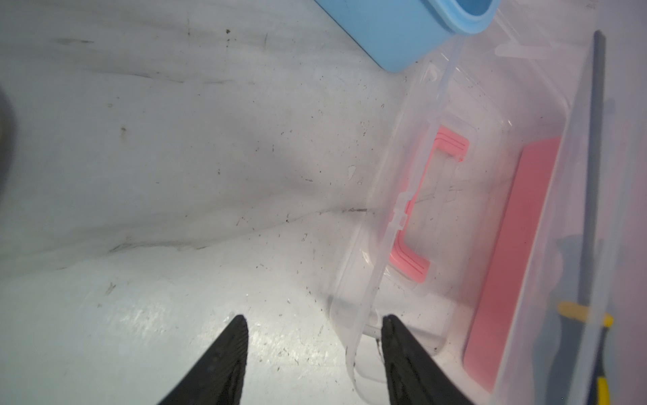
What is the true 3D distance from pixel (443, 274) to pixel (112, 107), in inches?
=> 11.0 inches
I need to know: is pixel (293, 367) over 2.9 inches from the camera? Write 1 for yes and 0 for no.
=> 1
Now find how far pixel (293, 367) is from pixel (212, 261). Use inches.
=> 3.8 inches
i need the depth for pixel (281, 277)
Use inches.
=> 6.4 inches
